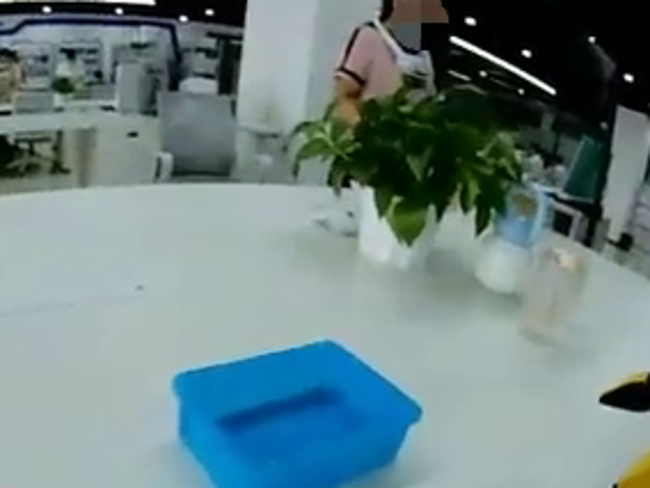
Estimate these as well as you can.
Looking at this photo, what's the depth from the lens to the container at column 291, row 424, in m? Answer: 0.396 metres
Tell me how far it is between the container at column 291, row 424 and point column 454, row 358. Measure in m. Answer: 0.269 metres
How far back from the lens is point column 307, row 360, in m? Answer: 0.432 metres
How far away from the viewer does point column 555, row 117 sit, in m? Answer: 5.501 metres
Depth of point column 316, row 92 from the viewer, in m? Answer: 2.961 metres
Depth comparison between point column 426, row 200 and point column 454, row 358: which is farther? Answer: point column 426, row 200
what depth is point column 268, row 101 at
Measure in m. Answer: 3.214 metres
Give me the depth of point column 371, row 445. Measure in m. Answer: 0.343 metres
